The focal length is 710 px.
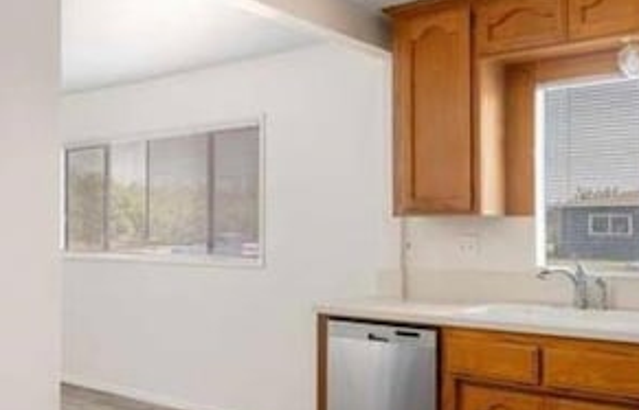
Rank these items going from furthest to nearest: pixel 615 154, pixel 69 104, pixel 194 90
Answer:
pixel 69 104
pixel 194 90
pixel 615 154

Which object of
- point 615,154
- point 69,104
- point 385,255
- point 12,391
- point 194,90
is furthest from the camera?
point 69,104

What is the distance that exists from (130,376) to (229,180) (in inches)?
68.8

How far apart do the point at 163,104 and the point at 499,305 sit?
301 cm

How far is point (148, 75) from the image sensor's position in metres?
5.26

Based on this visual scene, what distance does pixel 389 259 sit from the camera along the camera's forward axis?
394 centimetres

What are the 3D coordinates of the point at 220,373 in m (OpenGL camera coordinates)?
(-0.67, -1.16, -4.75)

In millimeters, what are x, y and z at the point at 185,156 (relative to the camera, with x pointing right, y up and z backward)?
(-976, 340, -5185)

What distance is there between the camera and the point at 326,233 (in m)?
4.33

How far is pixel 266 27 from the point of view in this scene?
400cm

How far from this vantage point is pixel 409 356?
125 inches

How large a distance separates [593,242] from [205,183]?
2.71m

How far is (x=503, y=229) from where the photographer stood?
3.61 meters

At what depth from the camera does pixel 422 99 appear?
359 cm

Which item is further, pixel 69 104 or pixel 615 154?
pixel 69 104

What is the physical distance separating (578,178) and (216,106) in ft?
8.28

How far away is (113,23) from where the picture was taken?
12.9 ft

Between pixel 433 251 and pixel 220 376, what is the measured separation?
1828 millimetres

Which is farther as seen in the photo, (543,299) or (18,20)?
(543,299)

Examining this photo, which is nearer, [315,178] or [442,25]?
[442,25]

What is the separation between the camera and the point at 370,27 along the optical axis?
3703 millimetres

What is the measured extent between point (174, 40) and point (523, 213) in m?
2.26

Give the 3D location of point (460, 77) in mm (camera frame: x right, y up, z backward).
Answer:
(669, 600, -3457)
